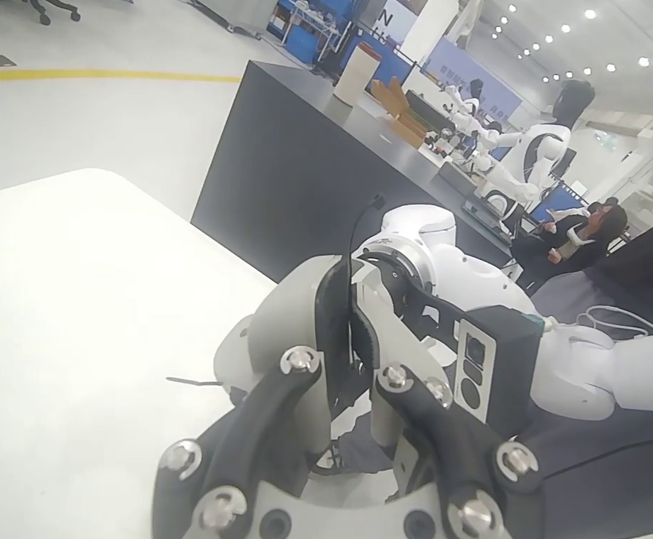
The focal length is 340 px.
Question: whats closer to the camera the spot at (x=367, y=8) or the spot at (x=37, y=380)
Answer: spot at (x=37, y=380)

Question: The spot at (x=289, y=528) or the spot at (x=164, y=101): which one is farther away from the camera?
Answer: spot at (x=164, y=101)

Question: How distant is the spot at (x=607, y=138) from the spot at (x=67, y=450)? (in cm)
Answer: 821

Question: What's the range from the camera to the spot at (x=607, y=138)? (in cm)
Answer: 586

Question: If you measured from the camera, how much farther would the spot at (x=424, y=57) be than the spot at (x=67, y=450)? (in cm)
Answer: 545

